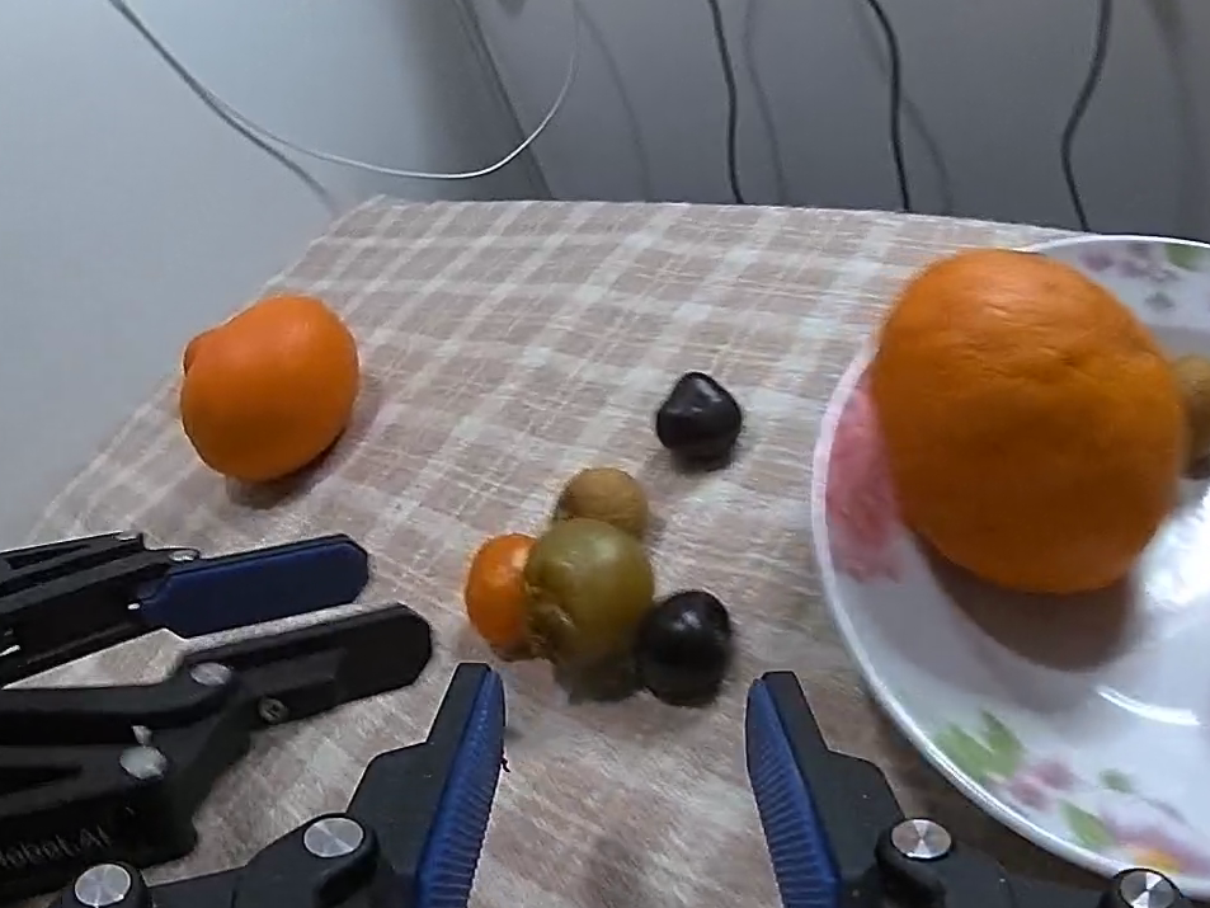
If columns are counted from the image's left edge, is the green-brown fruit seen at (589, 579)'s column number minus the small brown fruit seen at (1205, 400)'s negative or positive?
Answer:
negative
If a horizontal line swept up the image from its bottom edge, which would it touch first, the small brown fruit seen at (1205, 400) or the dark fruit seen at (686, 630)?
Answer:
the dark fruit
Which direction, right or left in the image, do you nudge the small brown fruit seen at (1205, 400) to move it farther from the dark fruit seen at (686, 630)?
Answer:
right
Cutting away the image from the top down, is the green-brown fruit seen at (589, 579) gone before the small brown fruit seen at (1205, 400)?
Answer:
no
